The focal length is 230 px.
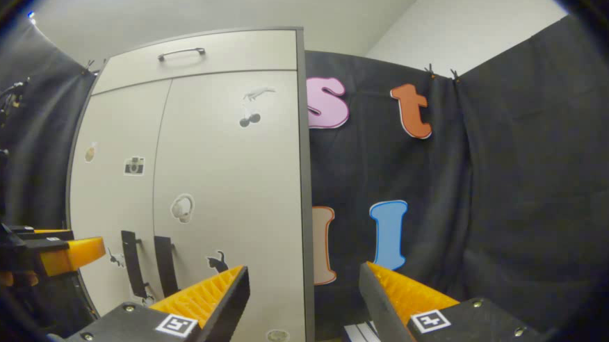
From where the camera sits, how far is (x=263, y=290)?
0.316 metres

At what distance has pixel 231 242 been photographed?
0.325 metres

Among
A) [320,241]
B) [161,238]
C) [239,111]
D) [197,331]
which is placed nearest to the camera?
[197,331]

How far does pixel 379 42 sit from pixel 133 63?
6.480ft

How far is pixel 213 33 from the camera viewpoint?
42.0cm

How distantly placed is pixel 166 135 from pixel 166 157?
0.048 meters

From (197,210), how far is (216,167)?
0.287 feet

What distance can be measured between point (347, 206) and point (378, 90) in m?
0.519

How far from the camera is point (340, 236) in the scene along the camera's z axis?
2.281ft

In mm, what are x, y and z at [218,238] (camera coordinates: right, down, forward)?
(-137, 122, 324)

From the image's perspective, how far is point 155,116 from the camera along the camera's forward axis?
13.61 inches

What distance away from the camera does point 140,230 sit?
302mm

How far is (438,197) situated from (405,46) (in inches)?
52.07

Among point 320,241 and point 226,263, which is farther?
point 320,241

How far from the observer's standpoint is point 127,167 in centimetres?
31.9

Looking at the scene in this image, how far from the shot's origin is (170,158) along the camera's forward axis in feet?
1.103

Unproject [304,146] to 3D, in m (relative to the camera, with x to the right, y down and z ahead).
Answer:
(0.000, -0.046, 0.366)

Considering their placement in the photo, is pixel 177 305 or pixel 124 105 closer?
pixel 177 305

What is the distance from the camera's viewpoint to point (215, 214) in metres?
0.330

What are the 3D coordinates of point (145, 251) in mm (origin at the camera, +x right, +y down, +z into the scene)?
(-280, 161, 296)

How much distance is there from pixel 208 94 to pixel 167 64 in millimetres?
166

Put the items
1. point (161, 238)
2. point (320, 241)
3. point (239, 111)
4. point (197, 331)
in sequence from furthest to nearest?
point (320, 241), point (239, 111), point (161, 238), point (197, 331)
